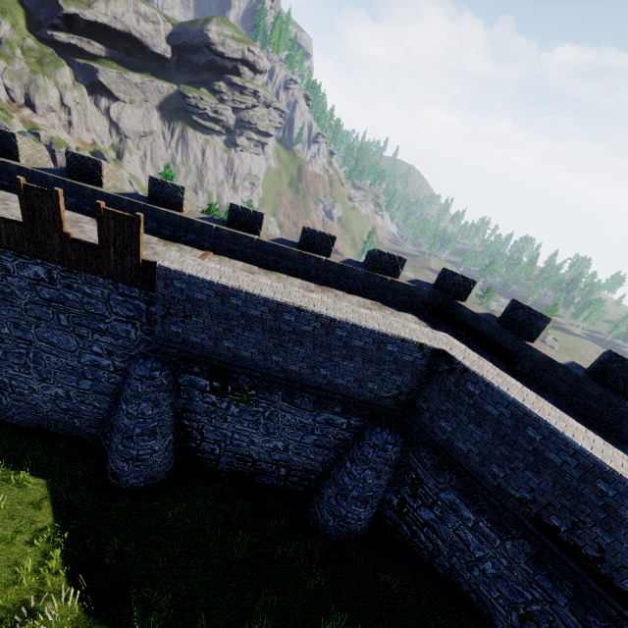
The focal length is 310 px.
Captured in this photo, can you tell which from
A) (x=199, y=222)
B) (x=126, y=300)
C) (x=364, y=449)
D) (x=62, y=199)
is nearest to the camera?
(x=62, y=199)

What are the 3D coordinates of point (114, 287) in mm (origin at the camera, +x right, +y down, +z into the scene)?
(-5912, -770, 9297)

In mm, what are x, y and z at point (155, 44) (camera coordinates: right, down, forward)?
(-34823, -59189, 69000)

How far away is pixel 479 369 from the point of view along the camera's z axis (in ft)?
27.3

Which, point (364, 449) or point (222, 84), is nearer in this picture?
point (364, 449)

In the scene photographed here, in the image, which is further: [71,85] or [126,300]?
[71,85]

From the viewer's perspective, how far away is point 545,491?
7426 millimetres

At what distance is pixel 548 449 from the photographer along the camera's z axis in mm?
7258

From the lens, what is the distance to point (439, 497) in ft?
33.2

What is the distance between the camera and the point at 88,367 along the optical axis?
1095cm

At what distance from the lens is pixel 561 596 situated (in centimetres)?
793

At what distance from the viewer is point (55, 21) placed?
6200cm

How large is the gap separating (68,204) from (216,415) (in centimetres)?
965

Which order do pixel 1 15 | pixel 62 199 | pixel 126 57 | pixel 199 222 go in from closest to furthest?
pixel 62 199 < pixel 199 222 < pixel 1 15 < pixel 126 57

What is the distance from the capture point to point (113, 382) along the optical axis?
11.2m

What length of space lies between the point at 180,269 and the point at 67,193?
7.17 metres

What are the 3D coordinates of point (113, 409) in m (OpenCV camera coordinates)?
(-7.49, 3.57, 11.72)

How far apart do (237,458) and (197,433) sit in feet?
6.47

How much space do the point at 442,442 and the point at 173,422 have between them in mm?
9173

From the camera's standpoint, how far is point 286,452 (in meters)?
12.3

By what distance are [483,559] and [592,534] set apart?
365cm

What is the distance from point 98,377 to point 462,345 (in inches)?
482
